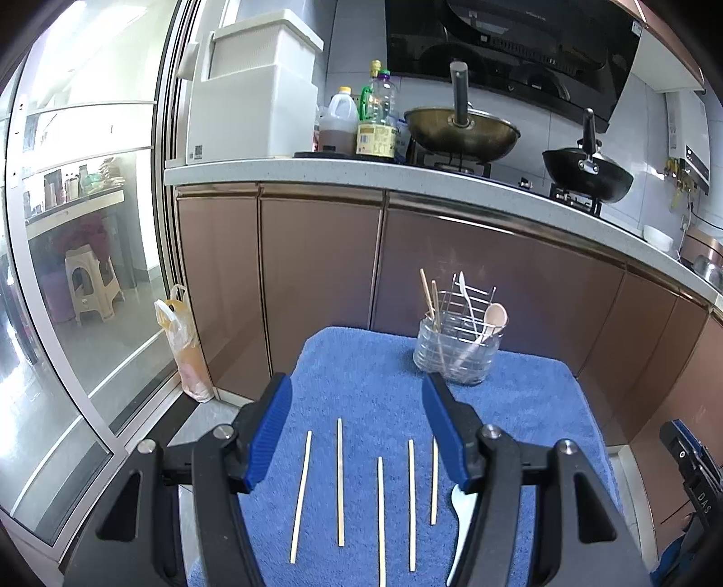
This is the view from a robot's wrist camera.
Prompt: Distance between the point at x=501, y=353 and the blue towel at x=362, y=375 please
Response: The distance separating the point at x=501, y=353 and the blue towel at x=362, y=375 is roughly 12.2 inches.

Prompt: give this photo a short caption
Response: sticks and a utensil holder laid out in a kitchen

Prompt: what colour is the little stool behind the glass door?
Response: cream or off-white

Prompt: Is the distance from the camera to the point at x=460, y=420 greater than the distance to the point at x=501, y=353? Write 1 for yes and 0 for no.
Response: 0

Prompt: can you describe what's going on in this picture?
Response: it's a kitchen seen past two dark gripper fingers, with some thin sticks and a white utensil laid out on a blue towel next to a clear holder full of utensils. behind that are shiny brown cabinets and a counter with pans on the stove, bottles and a white container. there's a glass door on the left with a plastic bag hanging near it.

